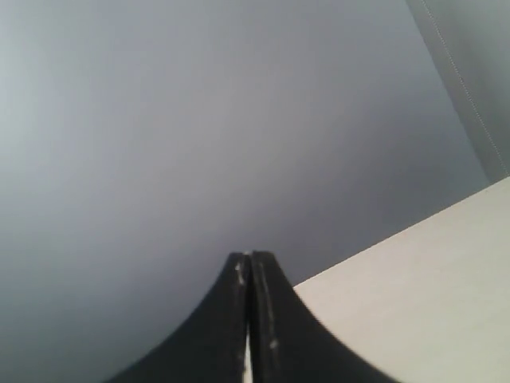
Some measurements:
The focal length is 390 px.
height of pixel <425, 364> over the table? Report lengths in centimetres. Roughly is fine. 0 cm
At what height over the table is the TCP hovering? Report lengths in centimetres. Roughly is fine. 26 cm
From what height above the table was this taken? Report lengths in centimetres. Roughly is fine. 31 cm
